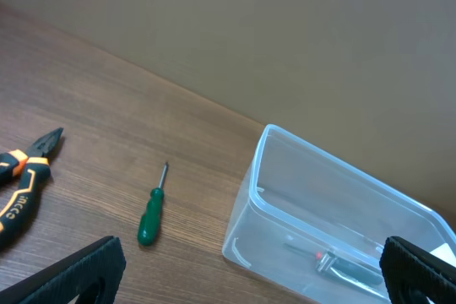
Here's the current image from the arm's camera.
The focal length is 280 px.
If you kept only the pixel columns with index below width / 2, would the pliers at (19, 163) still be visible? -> Yes.
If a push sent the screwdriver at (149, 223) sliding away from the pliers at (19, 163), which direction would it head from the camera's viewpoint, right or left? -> Right.
